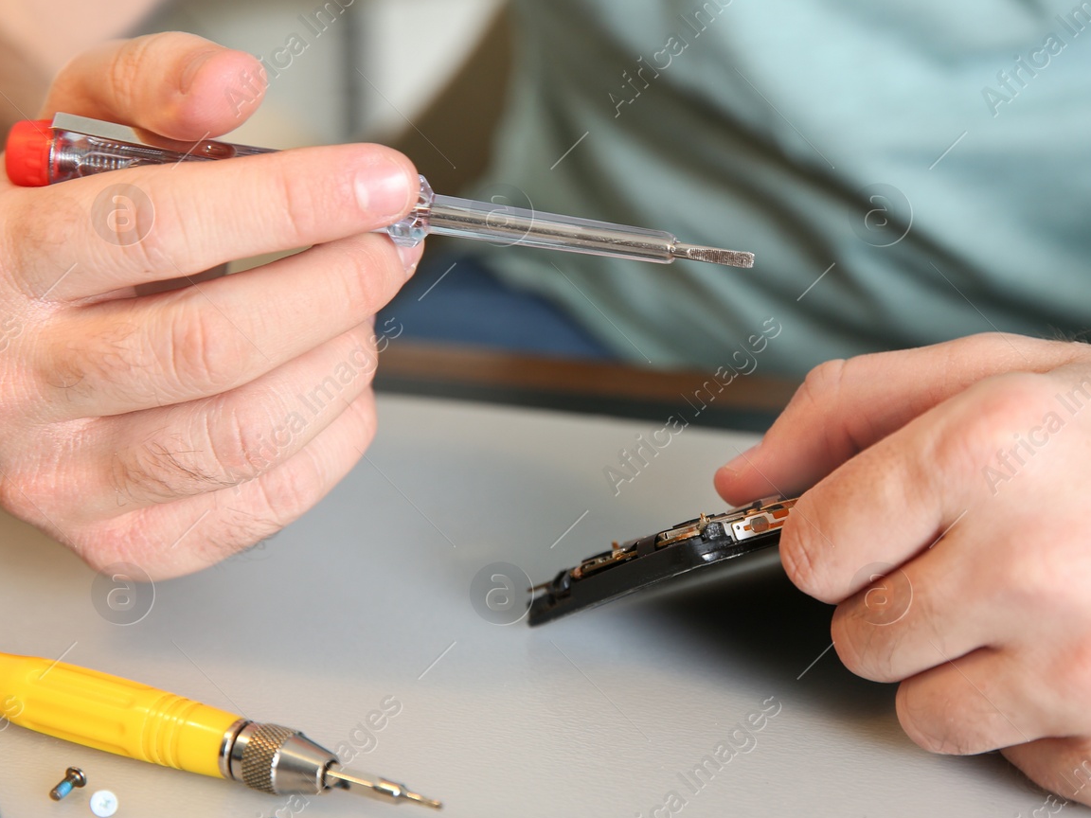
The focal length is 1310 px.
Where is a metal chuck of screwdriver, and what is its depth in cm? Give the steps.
Location: (297, 766)
Edges: (223, 745), (443, 806)
Size in pixels = √((443 - 223)² + (806 - 745)²) = 228 px
Actual size ≈ 3.6 cm
Depth = focal length × actual size / size in pixels = 1310 × 3.6 / 228 = 20.7 cm
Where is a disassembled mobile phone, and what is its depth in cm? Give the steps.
Location: (661, 558)
Edges: (528, 612), (795, 500)
Size in pixels = √((795 - 528)² + (612 - 500)²) = 290 px
Actual size ≈ 5.1 cm
Depth = focal length × actual size / size in pixels = 1310 × 5.1 / 290 = 23.0 cm
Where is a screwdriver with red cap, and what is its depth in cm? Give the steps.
Location: (430, 210)
Edges: (11, 137), (751, 265)
Size in pixels = √((751 - 11)² + (265 - 137)²) = 751 px
Actual size ≈ 14.2 cm
Depth = focal length × actual size / size in pixels = 1310 × 14.2 / 751 = 24.8 cm
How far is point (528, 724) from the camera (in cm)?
23.1
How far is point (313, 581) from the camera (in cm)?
27.1
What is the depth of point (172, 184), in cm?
22.6
